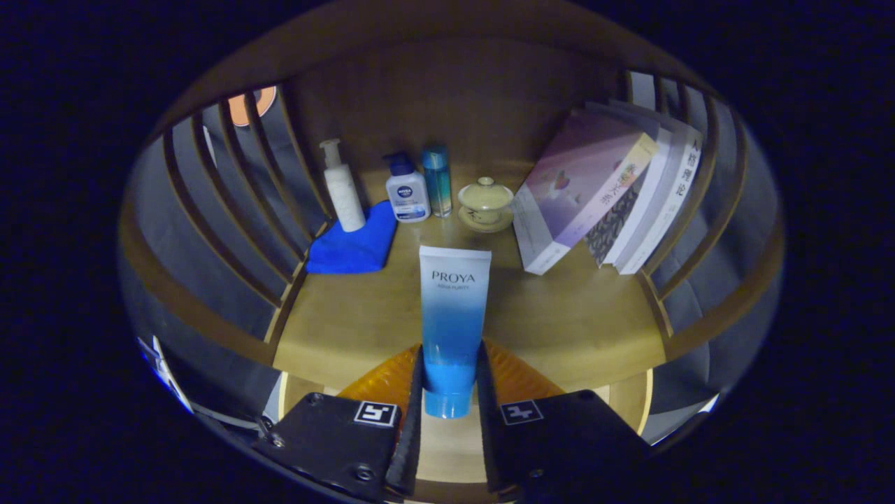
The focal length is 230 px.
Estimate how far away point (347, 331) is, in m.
0.237
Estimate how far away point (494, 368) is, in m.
0.102
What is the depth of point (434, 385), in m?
0.115
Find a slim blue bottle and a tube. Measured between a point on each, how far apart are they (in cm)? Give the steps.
Slim blue bottle: pixel (436, 170), depth ≈ 30.2 cm
Tube: pixel (455, 268), depth ≈ 12.3 cm
Gap across the image ≈ 15.0 cm
Depth gap = 30.2 - 12.3 = 17.9 cm
Total distance = √(gap across the image² + depth gap²) = √(15.0² + 17.9²) = 23.4 cm
